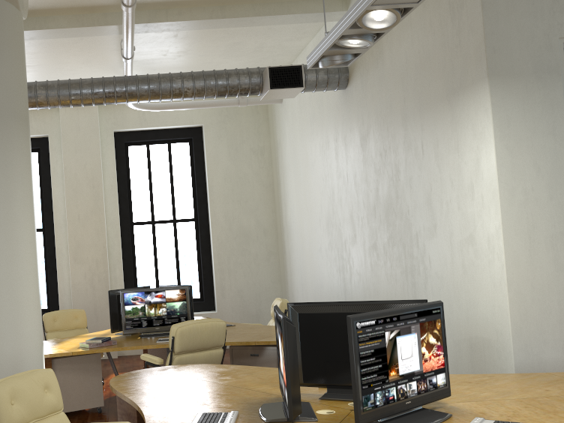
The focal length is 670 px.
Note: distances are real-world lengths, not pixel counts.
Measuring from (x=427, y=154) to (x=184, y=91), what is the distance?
285cm

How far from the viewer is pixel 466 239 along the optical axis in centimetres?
573

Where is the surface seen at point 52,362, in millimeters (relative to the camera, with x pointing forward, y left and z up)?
(6590, 2359, -1580)

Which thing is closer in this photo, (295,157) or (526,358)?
(526,358)

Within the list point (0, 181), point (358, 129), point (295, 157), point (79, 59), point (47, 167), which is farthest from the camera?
point (47, 167)

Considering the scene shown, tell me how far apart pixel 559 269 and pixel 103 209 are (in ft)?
24.9

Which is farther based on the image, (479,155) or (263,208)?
(263,208)

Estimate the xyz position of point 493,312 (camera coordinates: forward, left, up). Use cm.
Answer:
(540, -154, -76)

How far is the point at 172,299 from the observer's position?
24.8 ft

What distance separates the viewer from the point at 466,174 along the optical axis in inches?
224

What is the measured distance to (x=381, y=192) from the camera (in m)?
7.34

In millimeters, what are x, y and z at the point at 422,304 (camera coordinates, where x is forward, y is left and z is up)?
(3625, -699, -481)

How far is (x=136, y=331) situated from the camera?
741cm

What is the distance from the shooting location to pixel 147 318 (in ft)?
24.5

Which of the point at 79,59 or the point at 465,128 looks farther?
the point at 79,59

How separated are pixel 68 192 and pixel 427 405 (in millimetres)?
8515

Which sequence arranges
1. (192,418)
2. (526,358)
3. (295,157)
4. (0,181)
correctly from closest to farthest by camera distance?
(192,418), (0,181), (526,358), (295,157)

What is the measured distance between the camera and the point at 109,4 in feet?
23.4

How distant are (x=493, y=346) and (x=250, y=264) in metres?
6.72

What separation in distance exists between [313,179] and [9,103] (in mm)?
5486

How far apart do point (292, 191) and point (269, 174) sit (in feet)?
4.26

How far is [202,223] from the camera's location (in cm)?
1186

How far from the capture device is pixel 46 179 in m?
11.3
